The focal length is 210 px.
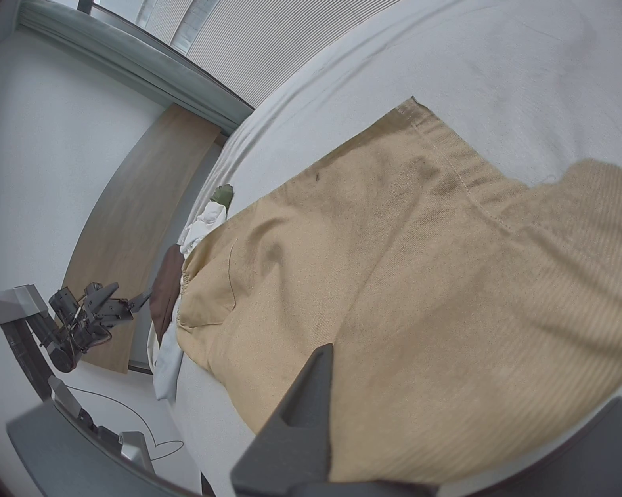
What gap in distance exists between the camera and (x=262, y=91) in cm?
104.4

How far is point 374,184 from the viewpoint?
0.15 metres

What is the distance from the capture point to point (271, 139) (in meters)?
0.47

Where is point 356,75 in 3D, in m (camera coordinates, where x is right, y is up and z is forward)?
(0.074, 0.310, 0.292)

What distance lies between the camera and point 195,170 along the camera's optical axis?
1.08m

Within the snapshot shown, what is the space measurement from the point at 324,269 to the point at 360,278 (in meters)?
0.03

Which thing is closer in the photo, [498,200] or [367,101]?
[498,200]

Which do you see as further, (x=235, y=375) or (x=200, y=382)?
(x=200, y=382)

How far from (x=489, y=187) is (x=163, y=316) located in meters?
0.69

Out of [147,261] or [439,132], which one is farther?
[147,261]

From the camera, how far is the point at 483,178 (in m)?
0.09

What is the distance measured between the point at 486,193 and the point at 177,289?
2.066 ft

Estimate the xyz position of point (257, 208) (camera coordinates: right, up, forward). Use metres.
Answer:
(-0.067, 0.050, 0.251)

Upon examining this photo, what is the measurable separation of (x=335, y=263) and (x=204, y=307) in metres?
0.19

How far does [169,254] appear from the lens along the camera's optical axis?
63.3 cm

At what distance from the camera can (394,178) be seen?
13.7 cm

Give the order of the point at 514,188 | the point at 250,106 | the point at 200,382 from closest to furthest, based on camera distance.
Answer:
the point at 514,188 < the point at 200,382 < the point at 250,106

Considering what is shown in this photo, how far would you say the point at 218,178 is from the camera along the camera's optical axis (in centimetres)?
77.7

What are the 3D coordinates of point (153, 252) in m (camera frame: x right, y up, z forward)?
(-0.767, -0.025, 0.876)

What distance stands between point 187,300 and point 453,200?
313 millimetres

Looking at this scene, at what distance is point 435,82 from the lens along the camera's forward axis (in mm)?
153

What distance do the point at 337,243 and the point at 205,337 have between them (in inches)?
8.38

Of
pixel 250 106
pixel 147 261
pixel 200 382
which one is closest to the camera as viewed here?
pixel 200 382
